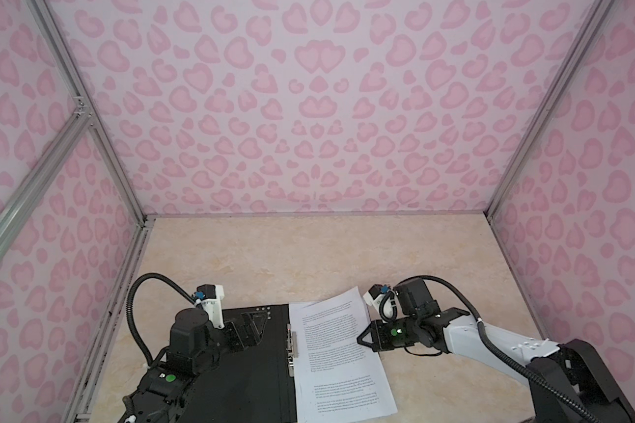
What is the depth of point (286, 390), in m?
0.866
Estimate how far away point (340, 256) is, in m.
1.125
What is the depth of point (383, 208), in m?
1.262
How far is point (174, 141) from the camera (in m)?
1.056
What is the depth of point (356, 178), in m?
1.164
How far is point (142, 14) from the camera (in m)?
0.815
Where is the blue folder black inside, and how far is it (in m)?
(251, 386), 0.877 m
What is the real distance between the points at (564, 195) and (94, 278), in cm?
128.1
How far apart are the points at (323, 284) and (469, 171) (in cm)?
58.2
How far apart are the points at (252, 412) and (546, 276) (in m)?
0.868
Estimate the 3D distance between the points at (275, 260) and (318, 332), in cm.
27.0
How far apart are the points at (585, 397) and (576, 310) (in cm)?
55.5
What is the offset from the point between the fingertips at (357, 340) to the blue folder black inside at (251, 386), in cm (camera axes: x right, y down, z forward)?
-25.6, 10.7, -1.0
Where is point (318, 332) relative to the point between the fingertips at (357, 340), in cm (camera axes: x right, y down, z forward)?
-9.1, -0.3, 6.7
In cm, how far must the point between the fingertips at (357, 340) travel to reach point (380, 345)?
11.3
